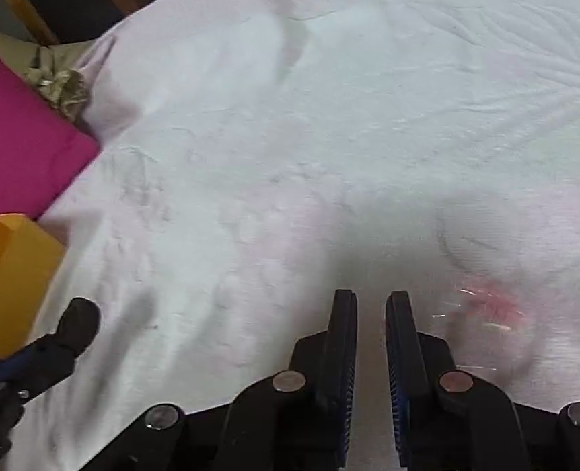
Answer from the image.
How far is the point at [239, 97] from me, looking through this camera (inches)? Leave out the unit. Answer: 15.2
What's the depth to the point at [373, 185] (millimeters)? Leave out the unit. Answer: 220
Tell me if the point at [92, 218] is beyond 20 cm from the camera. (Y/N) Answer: Y
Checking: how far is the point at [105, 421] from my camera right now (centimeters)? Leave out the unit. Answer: 24.0
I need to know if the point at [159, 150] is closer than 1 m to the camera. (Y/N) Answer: Y
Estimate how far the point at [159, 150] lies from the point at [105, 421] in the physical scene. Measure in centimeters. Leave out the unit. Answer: 27.6
